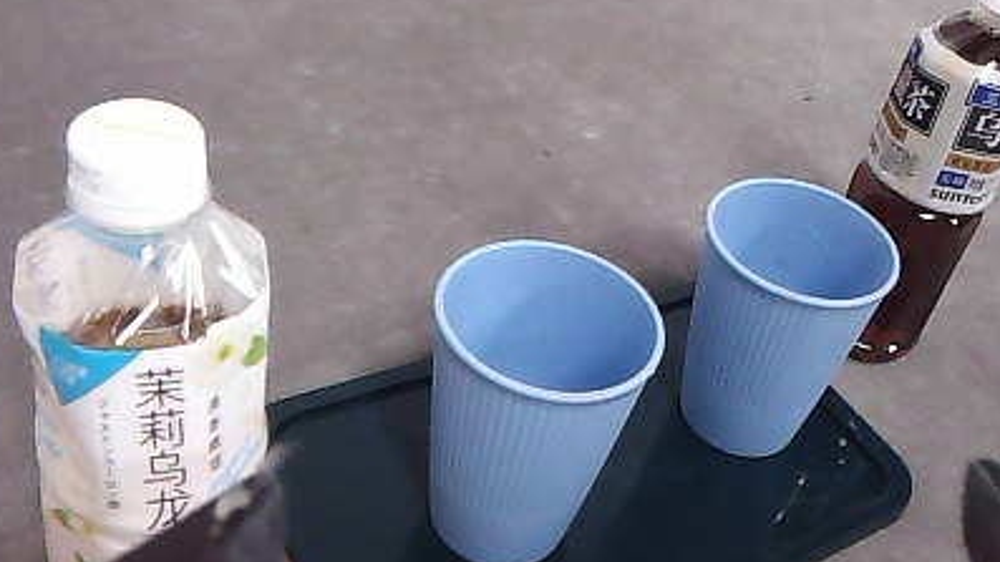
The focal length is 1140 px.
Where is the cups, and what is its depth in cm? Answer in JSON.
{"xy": [537, 399], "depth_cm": 37.2}
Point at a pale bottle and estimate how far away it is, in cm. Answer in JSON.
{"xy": [142, 351], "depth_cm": 26.8}
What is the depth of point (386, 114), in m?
0.68
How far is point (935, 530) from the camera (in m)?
0.52
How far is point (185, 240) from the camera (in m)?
0.27
